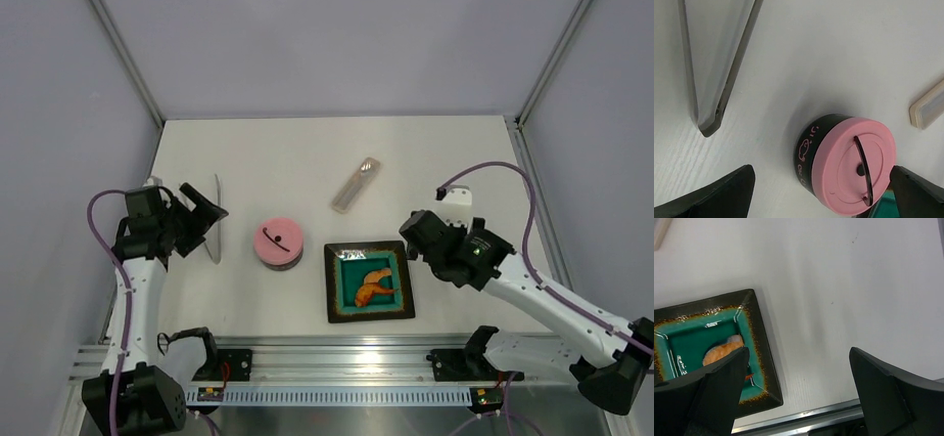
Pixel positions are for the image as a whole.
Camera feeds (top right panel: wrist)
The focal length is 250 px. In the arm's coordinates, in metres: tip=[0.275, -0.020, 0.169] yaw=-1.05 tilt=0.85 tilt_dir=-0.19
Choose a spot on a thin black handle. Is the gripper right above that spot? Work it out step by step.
Thin black handle: pixel (864, 172)
Spot straight below the gripper: (738, 126)
Gap right in the picture ≈ 0.123 m
Gap up in the picture ≈ -0.058 m
Picture right, in the arm's axes = (cos(yaw), sin(yaw)) = (cos(-1.05), sin(-1.05)) = (0.498, -0.867)
Picture up, in the arm's axes = (-sin(yaw), cos(yaw)) = (0.867, 0.498)
Move = gap right · picture right + gap up · picture up = 0.123 · (0.498, -0.867) + (-0.058) · (0.867, 0.498) = (0.011, -0.136) m
New position = tip + move = (0.275, -0.020) + (0.011, -0.136) = (0.286, -0.156) m
Length of the move = √(0.011² + (-0.136)²) = 0.136 m
Lined up (within 0.02 m)? 0.136 ≥ 0.02, so no
